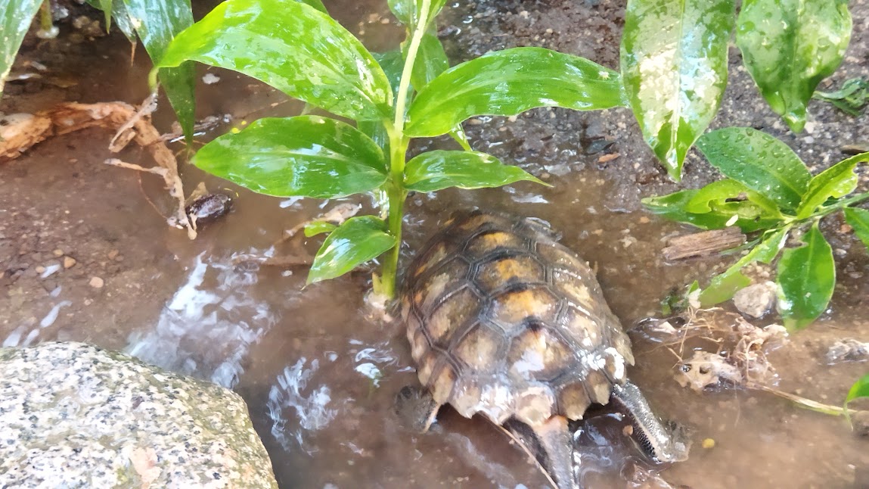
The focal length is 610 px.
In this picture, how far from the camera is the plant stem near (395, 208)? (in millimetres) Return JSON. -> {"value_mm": 447}
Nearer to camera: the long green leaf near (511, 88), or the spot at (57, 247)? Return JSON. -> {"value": "long green leaf near (511, 88)"}
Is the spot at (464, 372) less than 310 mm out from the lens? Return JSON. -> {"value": false}
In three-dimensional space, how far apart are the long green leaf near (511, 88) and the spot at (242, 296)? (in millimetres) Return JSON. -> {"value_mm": 334}
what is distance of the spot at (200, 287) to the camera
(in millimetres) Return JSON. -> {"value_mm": 559}
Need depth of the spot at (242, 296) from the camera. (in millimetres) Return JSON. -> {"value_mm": 557}
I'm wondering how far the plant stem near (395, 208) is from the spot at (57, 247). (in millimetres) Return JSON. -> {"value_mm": 334}
